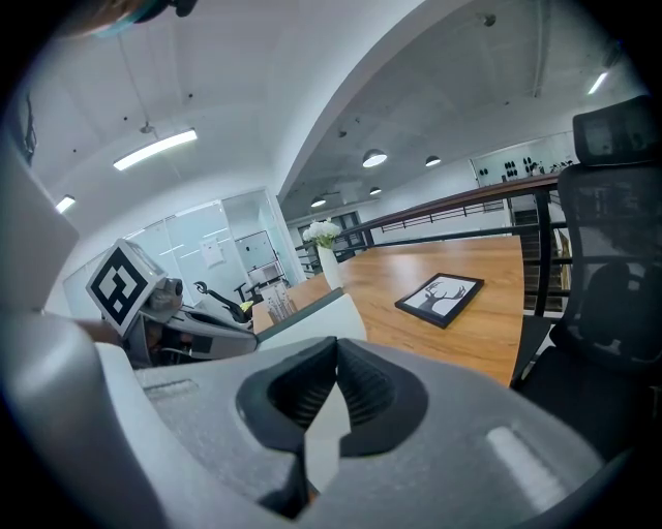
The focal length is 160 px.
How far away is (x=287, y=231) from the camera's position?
124.25 inches

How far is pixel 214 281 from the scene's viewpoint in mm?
2510

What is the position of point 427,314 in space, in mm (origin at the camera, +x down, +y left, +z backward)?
(121, -210, -312)

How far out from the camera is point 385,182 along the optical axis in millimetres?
5814

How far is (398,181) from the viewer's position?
218.77 inches

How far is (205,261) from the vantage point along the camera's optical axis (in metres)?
2.439

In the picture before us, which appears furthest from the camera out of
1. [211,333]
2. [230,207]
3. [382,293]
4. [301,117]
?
[230,207]

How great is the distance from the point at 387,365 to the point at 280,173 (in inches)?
125.18

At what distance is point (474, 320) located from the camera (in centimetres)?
24.2

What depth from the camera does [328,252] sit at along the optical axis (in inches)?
25.69

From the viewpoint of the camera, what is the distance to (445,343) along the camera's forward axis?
0.761ft

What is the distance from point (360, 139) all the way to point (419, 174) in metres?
2.939

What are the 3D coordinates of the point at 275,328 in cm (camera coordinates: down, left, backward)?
(8.7, 7.6, -18.7)

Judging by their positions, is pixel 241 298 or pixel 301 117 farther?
pixel 241 298

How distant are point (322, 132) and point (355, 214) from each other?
482.7 centimetres

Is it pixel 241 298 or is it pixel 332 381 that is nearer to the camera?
pixel 332 381

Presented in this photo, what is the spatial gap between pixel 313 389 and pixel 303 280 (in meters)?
3.324
